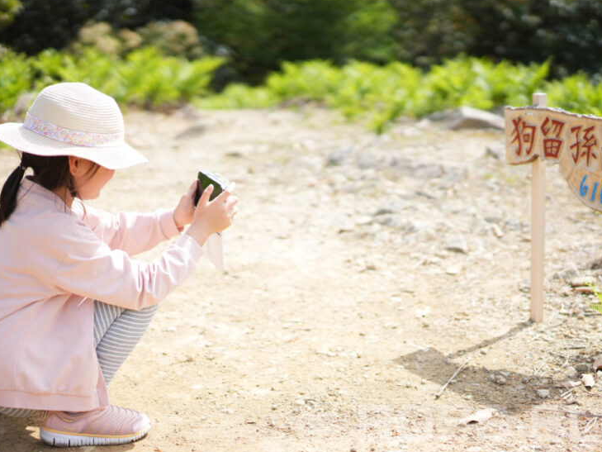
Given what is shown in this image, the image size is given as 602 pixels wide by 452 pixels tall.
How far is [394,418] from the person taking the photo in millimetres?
2751

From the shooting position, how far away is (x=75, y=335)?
7.67ft

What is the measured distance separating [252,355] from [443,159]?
11.1 feet

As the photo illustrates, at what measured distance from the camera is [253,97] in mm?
10152

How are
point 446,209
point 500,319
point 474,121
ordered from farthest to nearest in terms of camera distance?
point 474,121 → point 446,209 → point 500,319

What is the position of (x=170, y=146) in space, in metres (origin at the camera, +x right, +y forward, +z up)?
(-1.32, 7.36, 0.80)

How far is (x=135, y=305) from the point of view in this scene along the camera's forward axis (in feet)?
7.67

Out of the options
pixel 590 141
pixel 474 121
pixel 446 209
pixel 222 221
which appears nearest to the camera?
pixel 222 221

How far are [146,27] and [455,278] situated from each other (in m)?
10.4

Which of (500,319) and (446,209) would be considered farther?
(446,209)

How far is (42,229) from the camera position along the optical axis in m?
2.23

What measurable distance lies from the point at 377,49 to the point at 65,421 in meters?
11.9

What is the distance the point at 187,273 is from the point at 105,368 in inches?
17.3

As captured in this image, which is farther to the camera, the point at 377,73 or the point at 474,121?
the point at 377,73

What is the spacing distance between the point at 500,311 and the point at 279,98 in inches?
270

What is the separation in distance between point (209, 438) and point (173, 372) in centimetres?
66

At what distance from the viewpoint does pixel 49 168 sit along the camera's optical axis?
2295 mm

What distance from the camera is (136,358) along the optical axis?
336 centimetres

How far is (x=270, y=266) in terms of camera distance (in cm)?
452

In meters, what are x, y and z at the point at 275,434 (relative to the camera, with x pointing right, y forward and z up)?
(-0.09, 2.68, -0.76)

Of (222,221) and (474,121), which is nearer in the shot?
(222,221)

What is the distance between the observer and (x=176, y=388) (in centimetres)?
309

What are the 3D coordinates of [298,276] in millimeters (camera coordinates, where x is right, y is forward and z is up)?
(-14, 4366, -302)
